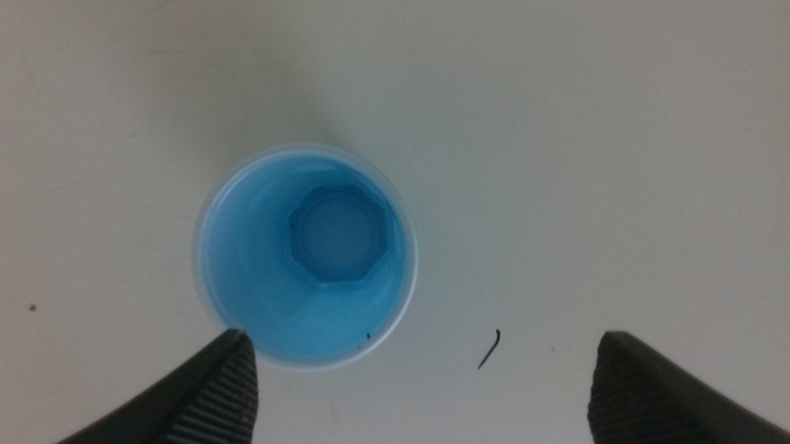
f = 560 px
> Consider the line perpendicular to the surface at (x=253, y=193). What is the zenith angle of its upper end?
82 deg.
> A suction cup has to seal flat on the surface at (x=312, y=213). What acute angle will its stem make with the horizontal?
86 deg.
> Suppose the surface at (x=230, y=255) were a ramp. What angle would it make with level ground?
83 deg.
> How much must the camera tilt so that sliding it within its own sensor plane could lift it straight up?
88 deg.
